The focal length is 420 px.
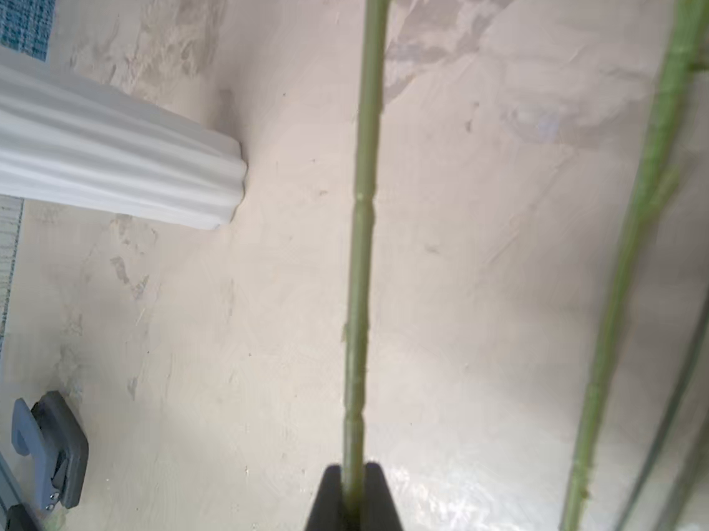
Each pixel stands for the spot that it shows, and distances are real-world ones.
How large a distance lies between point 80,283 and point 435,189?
15.42 inches

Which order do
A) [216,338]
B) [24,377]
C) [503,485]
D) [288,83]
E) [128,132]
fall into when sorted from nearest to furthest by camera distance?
1. [503,485]
2. [128,132]
3. [288,83]
4. [216,338]
5. [24,377]

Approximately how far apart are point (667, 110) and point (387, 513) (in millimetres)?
140

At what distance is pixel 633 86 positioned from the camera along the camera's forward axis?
140mm

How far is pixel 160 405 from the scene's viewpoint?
0.305 m

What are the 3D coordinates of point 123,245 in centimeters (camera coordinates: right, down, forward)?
(-20.1, -1.6, 36.3)

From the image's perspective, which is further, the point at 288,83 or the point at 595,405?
the point at 288,83

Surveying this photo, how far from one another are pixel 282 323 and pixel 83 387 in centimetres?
27.3

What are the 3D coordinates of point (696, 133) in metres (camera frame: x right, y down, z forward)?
(0.105, -0.038, 0.129)

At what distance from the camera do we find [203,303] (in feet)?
0.927

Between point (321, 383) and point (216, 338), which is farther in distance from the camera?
point (216, 338)

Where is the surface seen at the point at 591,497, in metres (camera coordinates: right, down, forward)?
(0.077, 0.071, 0.140)

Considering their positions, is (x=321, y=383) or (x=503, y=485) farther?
(x=321, y=383)

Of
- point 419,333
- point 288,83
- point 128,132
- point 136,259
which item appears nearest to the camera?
point 419,333

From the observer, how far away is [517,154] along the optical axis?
162mm

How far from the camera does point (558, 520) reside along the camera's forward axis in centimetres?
14.5

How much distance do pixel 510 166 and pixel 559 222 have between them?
0.028 metres

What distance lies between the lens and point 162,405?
0.304m

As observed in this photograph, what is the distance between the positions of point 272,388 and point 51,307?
0.370 metres

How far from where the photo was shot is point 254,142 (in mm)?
262

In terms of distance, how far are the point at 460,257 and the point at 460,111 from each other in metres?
0.059

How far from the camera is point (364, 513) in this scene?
8.0 centimetres

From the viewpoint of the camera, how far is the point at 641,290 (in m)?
0.135
